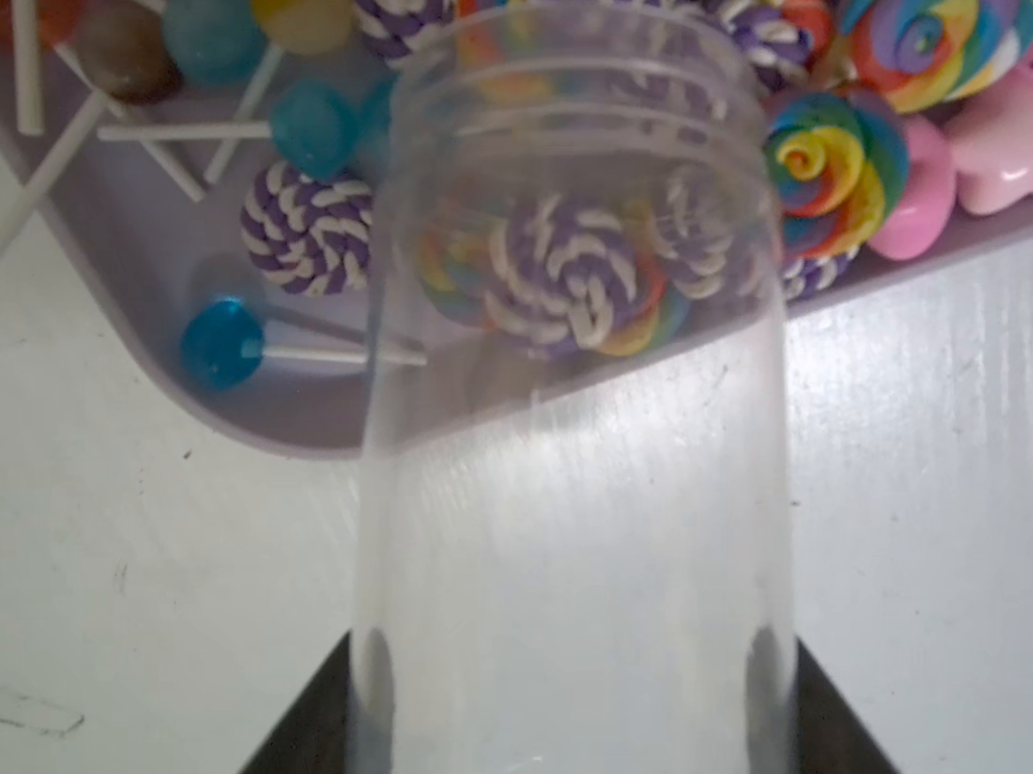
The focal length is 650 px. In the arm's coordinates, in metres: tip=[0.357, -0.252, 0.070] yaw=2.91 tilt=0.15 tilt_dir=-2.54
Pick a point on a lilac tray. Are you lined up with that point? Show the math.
Lilac tray: pixel (154, 250)
Where the gripper would land: (547, 450)
Gap right in the image ≈ -0.073 m
Gap up in the image ≈ 0.047 m
Image right, in the arm's axes = (cos(yaw), sin(yaw)) = (cos(2.91), sin(2.91)) = (-0.973, 0.230)
Image up, in the arm's axes = (-sin(yaw), cos(yaw)) = (-0.230, -0.973)
Move = gap right * image right + gap up * image up = -0.073 * (-0.973, 0.230) + 0.047 * (-0.230, -0.973) = (0.060, -0.063) m
Goal = tip + move = (0.357, -0.252) + (0.060, -0.063) = (0.417, -0.315) m
Distance to move = sqrt(0.060^2 + (-0.063)^2) = 0.087 m
Lined up (within 0.02 m)? 0.087 >= 0.02, so no
